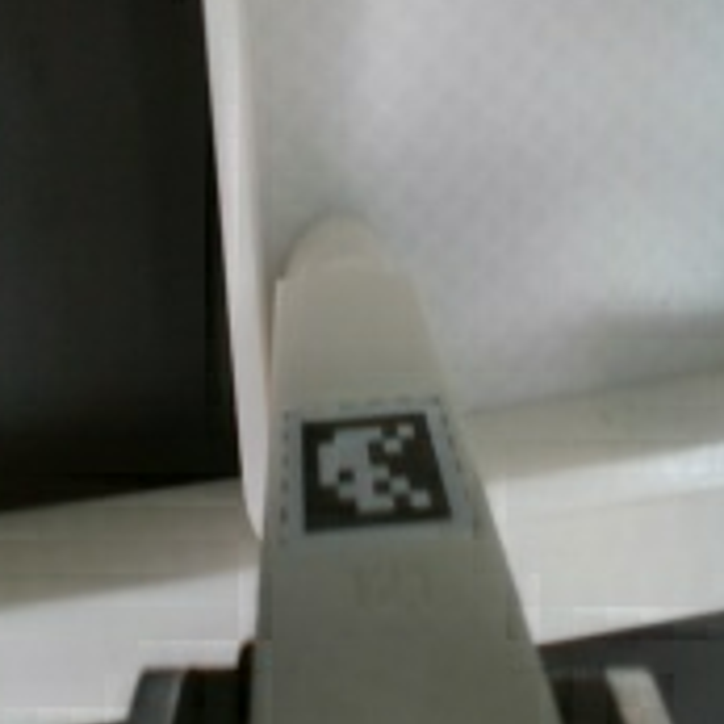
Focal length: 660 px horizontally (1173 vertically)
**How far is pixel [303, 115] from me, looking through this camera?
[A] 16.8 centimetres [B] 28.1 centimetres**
A

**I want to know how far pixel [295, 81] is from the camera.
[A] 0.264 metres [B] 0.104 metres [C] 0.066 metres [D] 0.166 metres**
D

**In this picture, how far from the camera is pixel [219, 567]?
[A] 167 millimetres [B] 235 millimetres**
A

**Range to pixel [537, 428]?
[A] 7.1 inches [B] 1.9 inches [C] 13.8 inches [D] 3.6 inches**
A

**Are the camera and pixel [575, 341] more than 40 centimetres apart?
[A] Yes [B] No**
B

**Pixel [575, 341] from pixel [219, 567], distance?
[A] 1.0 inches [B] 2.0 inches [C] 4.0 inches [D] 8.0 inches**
C

